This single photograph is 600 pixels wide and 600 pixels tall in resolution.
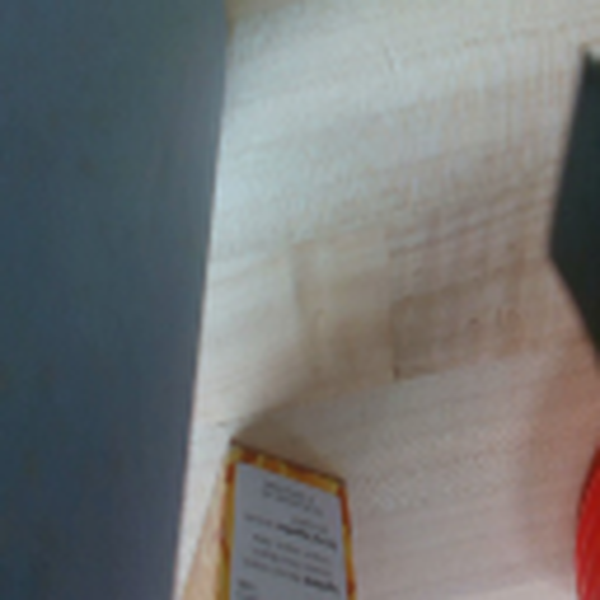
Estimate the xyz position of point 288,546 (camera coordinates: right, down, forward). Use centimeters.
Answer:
(-0.3, 4.2, 13.1)

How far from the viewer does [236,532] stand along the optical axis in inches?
5.03

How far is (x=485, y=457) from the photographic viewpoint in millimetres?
150

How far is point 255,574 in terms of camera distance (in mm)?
124

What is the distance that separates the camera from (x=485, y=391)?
14.0cm

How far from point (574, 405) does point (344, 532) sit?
0.200 feet

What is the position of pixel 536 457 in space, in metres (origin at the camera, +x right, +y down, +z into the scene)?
(0.061, 0.031, 0.150)

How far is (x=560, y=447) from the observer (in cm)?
14.9

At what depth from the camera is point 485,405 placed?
0.466 feet

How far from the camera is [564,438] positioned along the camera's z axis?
0.486 feet

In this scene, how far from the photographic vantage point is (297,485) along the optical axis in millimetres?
141

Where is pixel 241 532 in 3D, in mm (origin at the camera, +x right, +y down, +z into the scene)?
(-13, 39, 128)

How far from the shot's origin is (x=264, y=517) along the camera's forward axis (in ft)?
0.435
